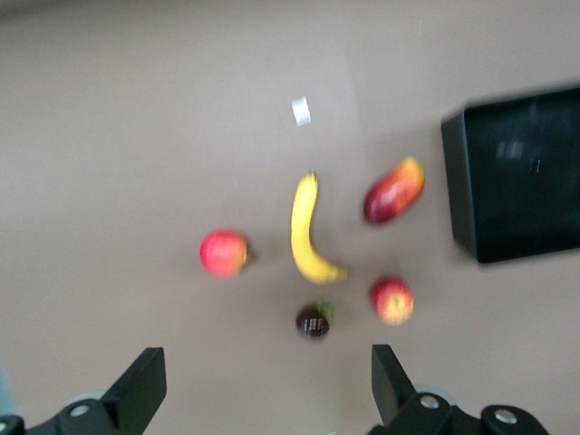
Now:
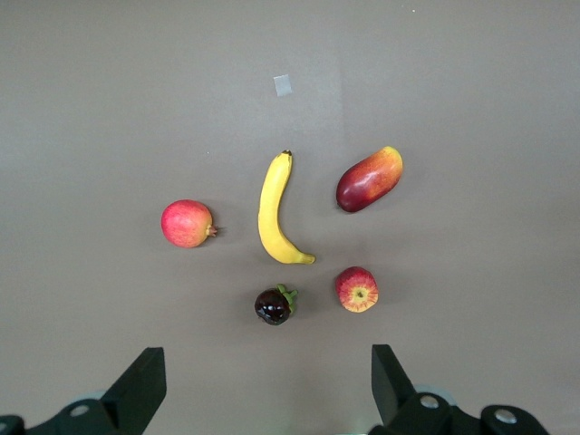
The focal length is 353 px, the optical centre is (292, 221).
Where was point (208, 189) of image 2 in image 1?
[240, 217]
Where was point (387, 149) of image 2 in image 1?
[408, 163]
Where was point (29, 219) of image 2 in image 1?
[74, 262]
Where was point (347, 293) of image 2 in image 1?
[383, 302]
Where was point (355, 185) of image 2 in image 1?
[381, 200]
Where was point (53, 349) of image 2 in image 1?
[108, 381]
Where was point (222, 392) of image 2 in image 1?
[271, 407]
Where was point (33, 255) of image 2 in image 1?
[81, 295]
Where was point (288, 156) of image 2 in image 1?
[314, 178]
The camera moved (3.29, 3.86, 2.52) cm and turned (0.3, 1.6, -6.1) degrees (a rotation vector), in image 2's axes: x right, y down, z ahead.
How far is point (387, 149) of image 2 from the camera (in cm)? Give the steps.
Match in image 1: (408, 163)
Lens distortion: small
Without the rotation = (408, 163) rotated by (-0.3, -1.6, 6.1) degrees = (402, 177)
Disparity in y = 177 - 149 = 28 px
Pixels from centre = 177 - 221 = -44 px
Depth = (focal length * move down - pixels from centre * move ahead) / disparity = (353 * 3.86 - (-44) * 2.52) / 28 = (1362.58 - (-110.88)) / 28 = 1473.46 / 28 = 52.6 cm
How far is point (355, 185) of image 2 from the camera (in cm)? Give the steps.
Match in image 1: (381, 200)
Lens distortion: small
Without the rotation = (381, 200) rotated by (-0.3, -1.6, 6.1) degrees = (372, 211)
Disparity in y = 211 - 185 = 26 px
Pixels from centre = 211 - 221 = -10 px
Depth = (focal length * move down - pixels from centre * move ahead) / disparity = (353 * 3.86 - (-10) * 2.52) / 26 = (1362.58 - (-25.2)) / 26 = 1387.78 / 26 = 53.4 cm
